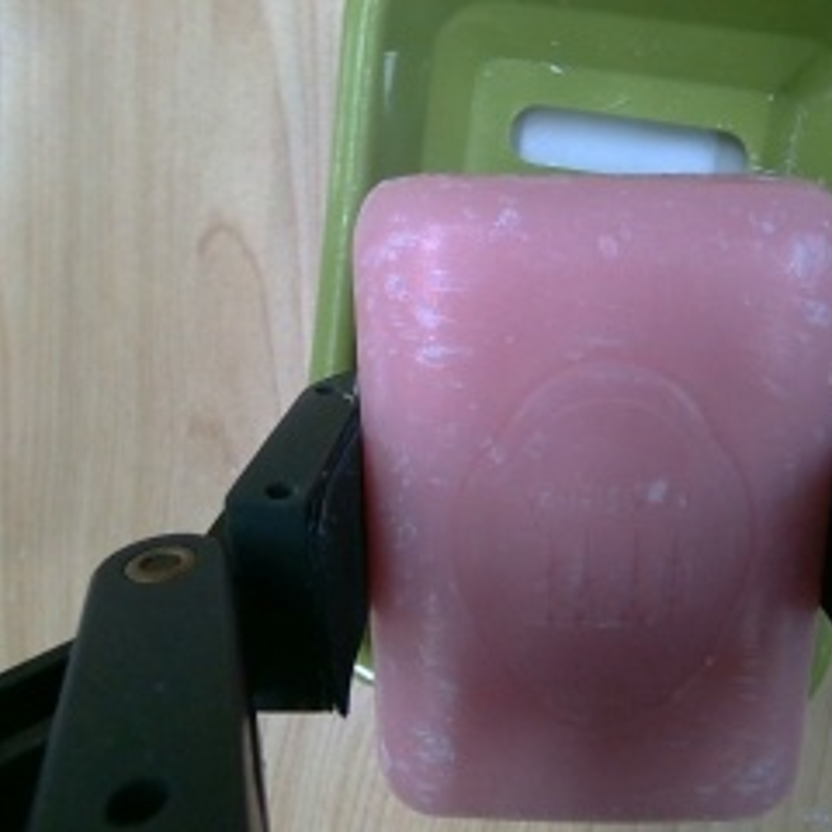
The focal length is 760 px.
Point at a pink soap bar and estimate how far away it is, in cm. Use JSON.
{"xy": [604, 317], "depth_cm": 7.1}
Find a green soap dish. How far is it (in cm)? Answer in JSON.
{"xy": [823, 84], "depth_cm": 12.4}
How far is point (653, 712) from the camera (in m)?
0.081
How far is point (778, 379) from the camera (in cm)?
7.3
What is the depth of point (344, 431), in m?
0.083
